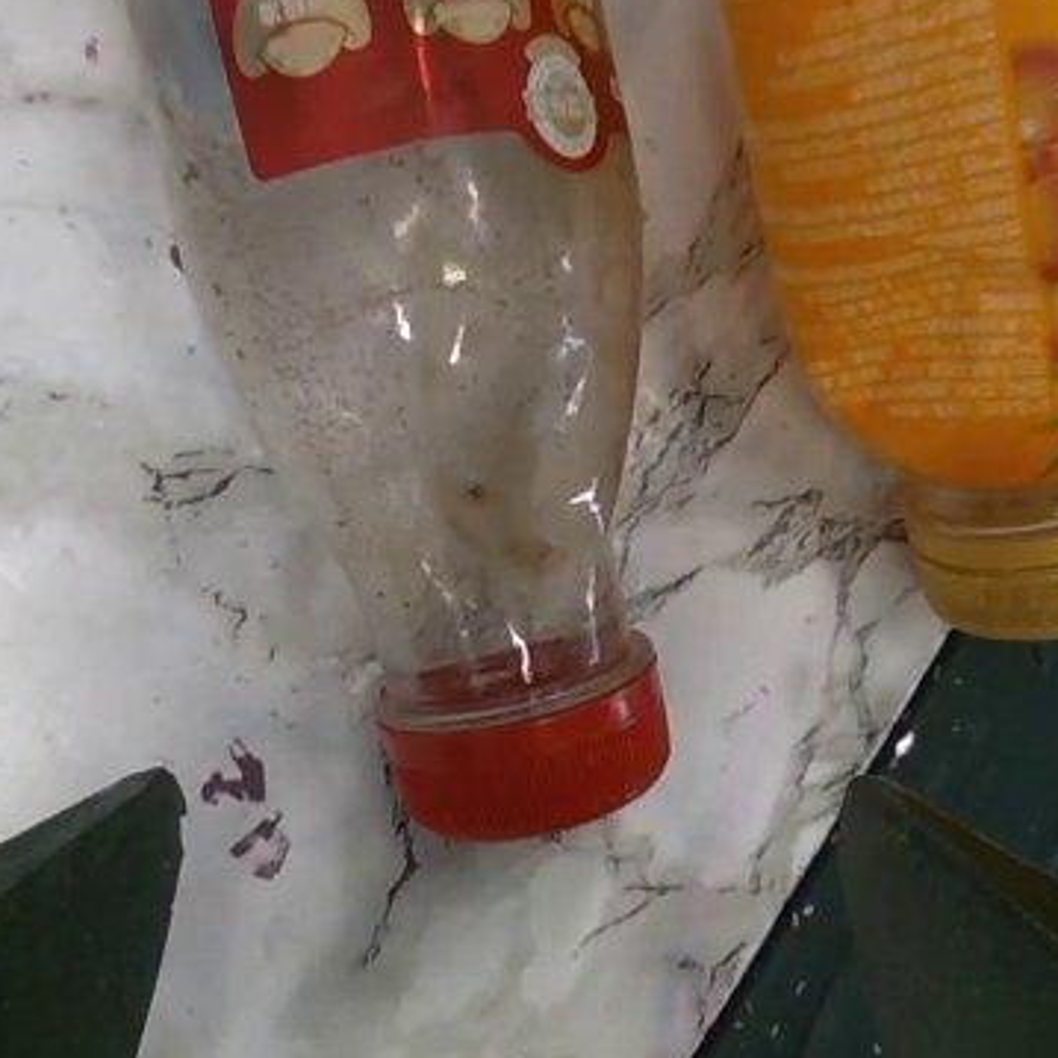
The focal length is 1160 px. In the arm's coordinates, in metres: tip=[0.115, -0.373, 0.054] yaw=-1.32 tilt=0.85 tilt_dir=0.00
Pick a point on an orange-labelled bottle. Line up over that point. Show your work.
Orange-labelled bottle: at (1000, 125)
Spot straight below the gripper: (508, 803)
Offset right in the image: about 0.052 m
Offset up in the image: about 0.082 m
Image right, in the arm's axes = (cos(yaw), sin(yaw)) = (cos(-1.32), sin(-1.32)) = (0.248, -0.969)
Image up, in the arm's axes = (-sin(yaw), cos(yaw)) = (0.969, 0.248)
Move = offset right * image right + offset up * image up = 0.052 * (0.248, -0.969) + 0.082 * (0.969, 0.248) = (0.092, -0.030) m
New position = tip + move = (0.115, -0.373) + (0.092, -0.030) = (0.207, -0.403) m
Distance to move = sqrt(0.092^2 + (-0.030)^2) = 0.097 m
Lined up already (within 0.02 m)? 0.097 >= 0.02, so no
